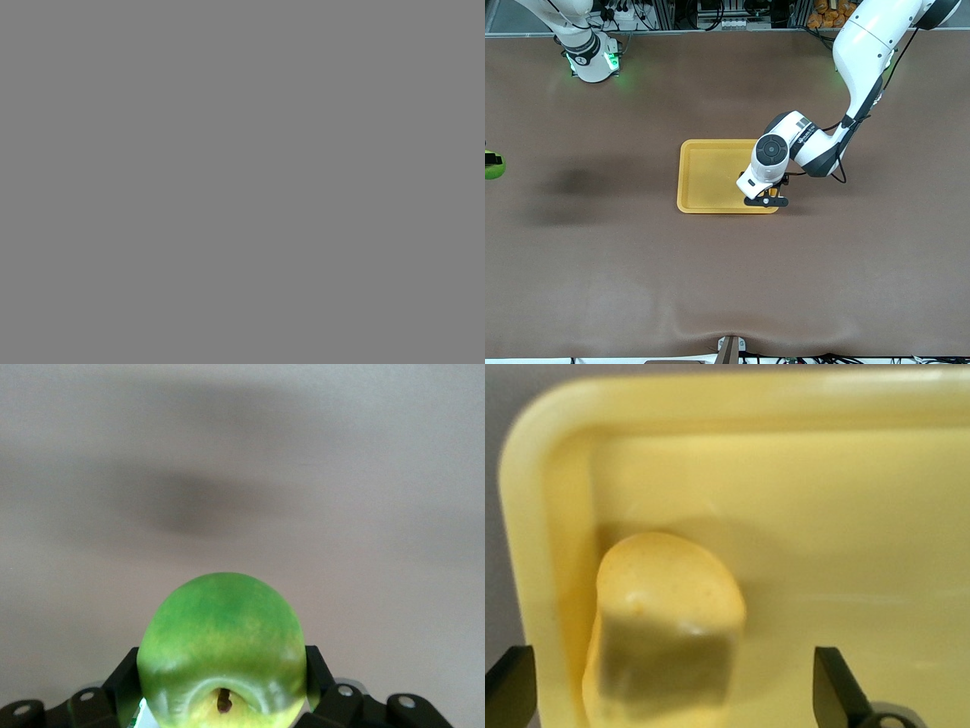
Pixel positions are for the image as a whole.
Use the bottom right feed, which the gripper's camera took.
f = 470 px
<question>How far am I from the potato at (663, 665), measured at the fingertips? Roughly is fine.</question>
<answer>The separation between the fingertips and the potato at (663, 665) measures 2cm.</answer>
